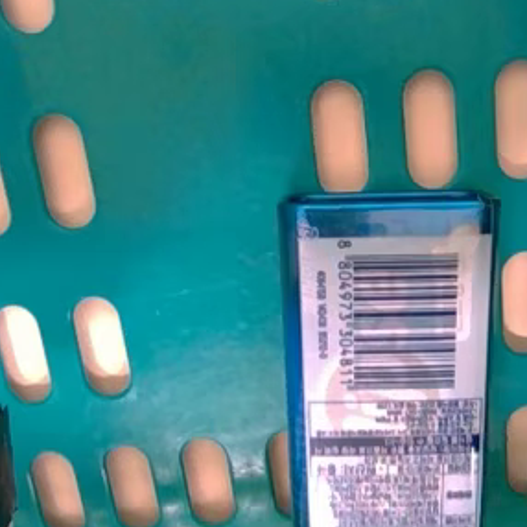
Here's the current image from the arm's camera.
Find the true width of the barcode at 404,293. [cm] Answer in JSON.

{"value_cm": 2.0}

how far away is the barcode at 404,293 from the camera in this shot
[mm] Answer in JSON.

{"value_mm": 140}

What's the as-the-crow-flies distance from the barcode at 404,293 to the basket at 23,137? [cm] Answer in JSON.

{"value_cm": 8.2}

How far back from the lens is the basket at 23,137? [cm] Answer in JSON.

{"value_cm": 14.3}

